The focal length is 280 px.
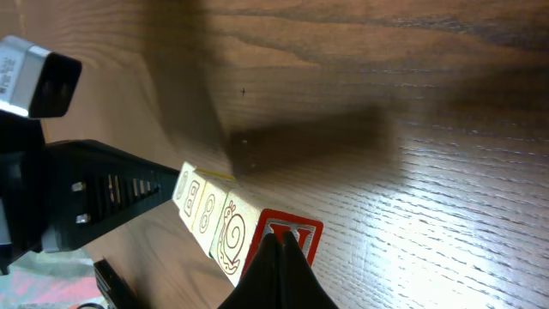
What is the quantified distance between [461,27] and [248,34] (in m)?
0.118

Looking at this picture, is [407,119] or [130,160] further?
[130,160]

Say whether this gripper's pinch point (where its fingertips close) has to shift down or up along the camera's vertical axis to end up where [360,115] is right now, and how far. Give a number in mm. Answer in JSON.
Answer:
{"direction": "up", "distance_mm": 54}

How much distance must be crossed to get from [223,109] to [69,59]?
4.05 inches

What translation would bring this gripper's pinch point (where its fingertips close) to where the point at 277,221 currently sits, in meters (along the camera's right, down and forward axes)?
(0.002, -0.009, 0.010)

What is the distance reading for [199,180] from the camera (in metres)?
0.163

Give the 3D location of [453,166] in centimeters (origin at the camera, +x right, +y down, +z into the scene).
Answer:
(7.6, 0.6, 11.5)

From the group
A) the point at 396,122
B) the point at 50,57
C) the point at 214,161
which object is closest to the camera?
the point at 396,122

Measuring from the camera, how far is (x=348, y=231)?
15.6 centimetres

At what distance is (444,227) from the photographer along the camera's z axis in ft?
0.399

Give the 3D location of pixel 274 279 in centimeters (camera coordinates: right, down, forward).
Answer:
(0.1, 3.1, 6.9)

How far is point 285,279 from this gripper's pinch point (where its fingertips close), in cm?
3.2

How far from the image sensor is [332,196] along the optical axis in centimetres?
15.9

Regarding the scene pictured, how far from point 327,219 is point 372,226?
0.028 meters

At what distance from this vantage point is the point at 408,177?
0.128 meters

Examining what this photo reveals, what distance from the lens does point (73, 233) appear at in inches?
6.85

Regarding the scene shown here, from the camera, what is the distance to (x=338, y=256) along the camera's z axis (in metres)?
0.165

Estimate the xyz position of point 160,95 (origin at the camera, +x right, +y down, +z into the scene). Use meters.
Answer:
(-0.109, -0.057, 0.273)

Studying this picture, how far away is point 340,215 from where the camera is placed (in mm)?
158

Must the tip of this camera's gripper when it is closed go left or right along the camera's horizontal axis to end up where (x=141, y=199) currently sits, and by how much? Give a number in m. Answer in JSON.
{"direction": "left", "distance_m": 0.088}

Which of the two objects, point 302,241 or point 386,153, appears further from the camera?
point 386,153

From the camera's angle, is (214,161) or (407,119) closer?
(407,119)

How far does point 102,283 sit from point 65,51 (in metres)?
0.439

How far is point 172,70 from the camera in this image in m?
0.250

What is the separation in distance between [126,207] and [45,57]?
100 mm

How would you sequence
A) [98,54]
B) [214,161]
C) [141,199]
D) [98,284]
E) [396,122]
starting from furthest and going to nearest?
[98,284], [98,54], [214,161], [141,199], [396,122]

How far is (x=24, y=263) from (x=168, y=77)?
90.4 cm
